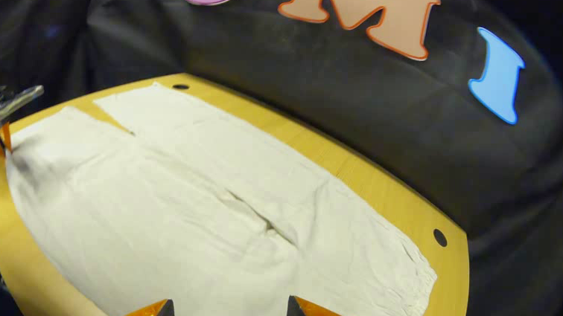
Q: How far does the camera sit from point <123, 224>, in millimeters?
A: Approximately 222 mm.
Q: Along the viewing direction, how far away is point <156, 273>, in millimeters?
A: Approximately 191 mm.
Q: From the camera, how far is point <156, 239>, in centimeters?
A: Approximately 22.5 cm.
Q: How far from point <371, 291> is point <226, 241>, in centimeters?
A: Approximately 22.2 cm.
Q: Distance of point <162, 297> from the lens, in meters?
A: Approximately 0.172 m.
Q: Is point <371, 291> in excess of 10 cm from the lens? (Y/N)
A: Y.
